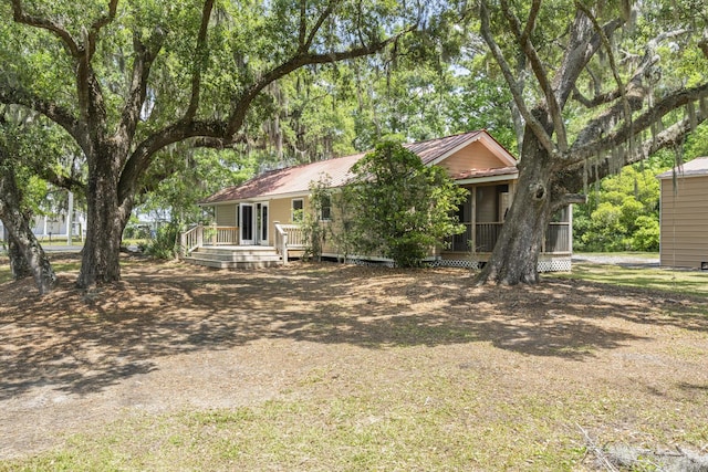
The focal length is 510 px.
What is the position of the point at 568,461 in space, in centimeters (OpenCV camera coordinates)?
(144, 152, 344)

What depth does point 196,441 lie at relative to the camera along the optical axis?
12.4ft

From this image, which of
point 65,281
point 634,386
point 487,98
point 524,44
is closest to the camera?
point 634,386

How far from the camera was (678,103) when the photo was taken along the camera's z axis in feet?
31.9

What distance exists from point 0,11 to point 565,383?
11064mm

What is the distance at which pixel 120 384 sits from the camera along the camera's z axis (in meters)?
5.26

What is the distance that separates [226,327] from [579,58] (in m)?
9.67

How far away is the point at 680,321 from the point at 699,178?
38.3 ft

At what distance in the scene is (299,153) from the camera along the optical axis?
2933 cm

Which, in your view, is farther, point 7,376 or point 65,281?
point 65,281

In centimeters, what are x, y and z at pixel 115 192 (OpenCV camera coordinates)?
(-512, -93, 1097)

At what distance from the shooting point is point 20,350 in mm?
6785

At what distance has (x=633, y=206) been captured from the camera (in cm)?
2667

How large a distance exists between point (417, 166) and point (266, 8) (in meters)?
5.93

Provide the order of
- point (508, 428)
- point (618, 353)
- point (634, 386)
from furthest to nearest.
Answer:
point (618, 353) > point (634, 386) > point (508, 428)

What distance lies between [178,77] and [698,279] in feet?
47.8

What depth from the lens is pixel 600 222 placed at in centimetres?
2812

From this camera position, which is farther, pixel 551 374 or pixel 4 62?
pixel 4 62

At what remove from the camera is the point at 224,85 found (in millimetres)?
11047

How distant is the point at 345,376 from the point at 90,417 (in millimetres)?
2376

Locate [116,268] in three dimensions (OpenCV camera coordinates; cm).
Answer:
(-528, 71, 1137)

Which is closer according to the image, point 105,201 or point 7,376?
point 7,376

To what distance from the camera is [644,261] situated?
20906 millimetres
